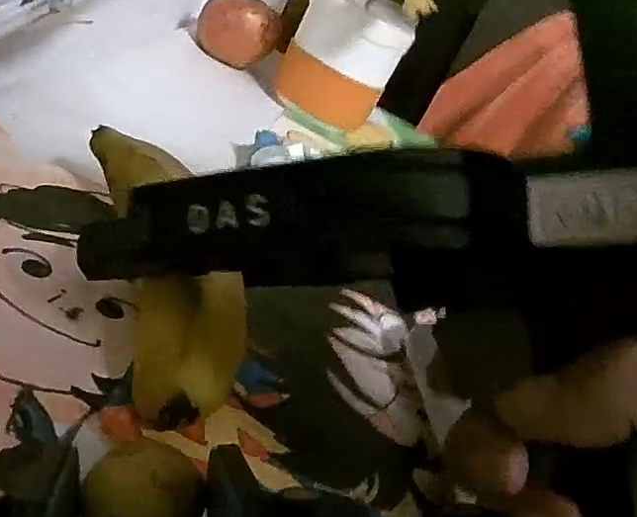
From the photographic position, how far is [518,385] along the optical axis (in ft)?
0.547

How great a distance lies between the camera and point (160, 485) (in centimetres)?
13.8

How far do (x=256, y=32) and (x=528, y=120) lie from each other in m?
0.410

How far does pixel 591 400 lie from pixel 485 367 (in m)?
0.034

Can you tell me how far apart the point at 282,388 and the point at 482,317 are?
0.085 meters

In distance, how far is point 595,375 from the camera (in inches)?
5.81

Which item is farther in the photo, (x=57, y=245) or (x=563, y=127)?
(x=563, y=127)

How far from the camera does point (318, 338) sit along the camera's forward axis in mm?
281

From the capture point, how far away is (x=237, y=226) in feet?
0.511

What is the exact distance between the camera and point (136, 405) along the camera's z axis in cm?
18.5

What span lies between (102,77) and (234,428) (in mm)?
261

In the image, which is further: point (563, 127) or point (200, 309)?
point (563, 127)

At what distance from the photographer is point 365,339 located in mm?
299

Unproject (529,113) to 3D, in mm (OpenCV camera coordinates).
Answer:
(252, -167, 825)

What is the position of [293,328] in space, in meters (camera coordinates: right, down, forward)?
(-0.009, 0.026, 0.276)

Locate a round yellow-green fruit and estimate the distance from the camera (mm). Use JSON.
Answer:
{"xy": [141, 498], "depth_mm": 136}

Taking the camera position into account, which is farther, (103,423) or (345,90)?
(345,90)

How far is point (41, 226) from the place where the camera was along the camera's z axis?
9.63 inches
